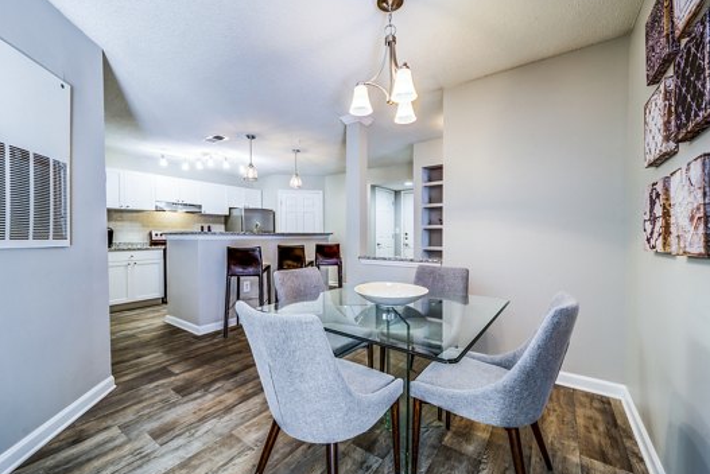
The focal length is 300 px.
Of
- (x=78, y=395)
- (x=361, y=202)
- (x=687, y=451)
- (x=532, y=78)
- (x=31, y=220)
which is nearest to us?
(x=687, y=451)

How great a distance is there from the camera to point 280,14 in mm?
1777

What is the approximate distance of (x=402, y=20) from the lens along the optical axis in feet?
6.00

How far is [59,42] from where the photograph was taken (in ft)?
5.86

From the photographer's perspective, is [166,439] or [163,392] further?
[163,392]

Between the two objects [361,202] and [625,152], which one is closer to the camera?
[625,152]

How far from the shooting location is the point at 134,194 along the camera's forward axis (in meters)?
4.81

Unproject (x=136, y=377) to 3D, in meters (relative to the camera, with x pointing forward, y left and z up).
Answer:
(2.28, 1.68, -1.09)

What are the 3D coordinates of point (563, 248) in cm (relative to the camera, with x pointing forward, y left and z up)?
(210, -151, -8)

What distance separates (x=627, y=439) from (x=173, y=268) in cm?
429

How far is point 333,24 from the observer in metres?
1.86

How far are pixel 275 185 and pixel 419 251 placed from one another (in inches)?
145

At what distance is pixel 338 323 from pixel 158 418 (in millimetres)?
1301

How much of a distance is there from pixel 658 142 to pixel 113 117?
15.5 feet

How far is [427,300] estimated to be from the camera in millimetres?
1996

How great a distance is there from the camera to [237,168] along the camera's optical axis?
5.94 metres

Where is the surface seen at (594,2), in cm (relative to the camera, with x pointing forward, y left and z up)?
(164, -134, 131)

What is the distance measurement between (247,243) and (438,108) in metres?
2.83

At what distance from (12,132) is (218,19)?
1.21 meters

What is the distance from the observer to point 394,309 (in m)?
1.79

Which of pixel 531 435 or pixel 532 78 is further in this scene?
pixel 532 78

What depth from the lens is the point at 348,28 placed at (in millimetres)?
1893

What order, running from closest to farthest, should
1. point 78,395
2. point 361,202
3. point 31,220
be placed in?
point 31,220, point 78,395, point 361,202
